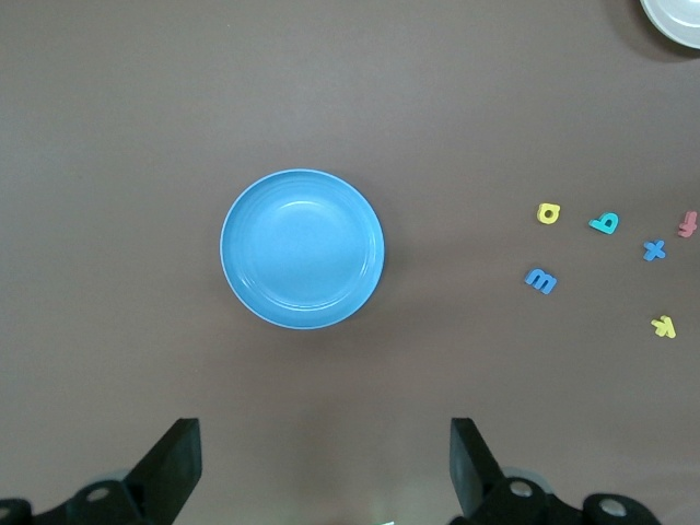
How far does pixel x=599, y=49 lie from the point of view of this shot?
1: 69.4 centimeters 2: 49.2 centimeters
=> 2
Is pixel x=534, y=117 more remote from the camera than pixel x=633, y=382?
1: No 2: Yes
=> 1
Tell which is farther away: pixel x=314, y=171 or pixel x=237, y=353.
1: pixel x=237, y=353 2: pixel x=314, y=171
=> 1
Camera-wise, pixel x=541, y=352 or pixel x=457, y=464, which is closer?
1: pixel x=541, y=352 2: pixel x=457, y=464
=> 2
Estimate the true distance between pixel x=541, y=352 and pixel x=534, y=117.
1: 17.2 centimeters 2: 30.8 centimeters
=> 2
